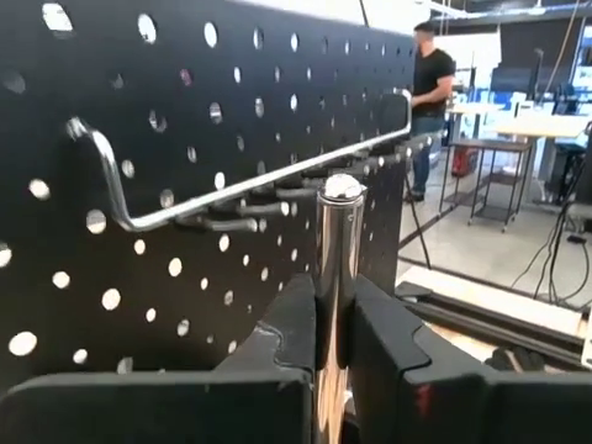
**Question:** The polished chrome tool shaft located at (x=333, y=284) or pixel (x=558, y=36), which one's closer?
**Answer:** The polished chrome tool shaft located at (x=333, y=284) is in front.

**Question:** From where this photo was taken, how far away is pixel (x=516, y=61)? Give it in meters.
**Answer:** Its depth is about 4.825 m.

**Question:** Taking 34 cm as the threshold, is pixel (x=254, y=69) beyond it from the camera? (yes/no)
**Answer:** No

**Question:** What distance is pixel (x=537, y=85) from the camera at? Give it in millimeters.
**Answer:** I'd estimate 4702 mm.

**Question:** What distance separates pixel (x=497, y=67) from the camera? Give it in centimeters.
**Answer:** 482.1 cm or so.

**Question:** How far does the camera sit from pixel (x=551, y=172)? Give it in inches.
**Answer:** I'd estimate 150.5 in.

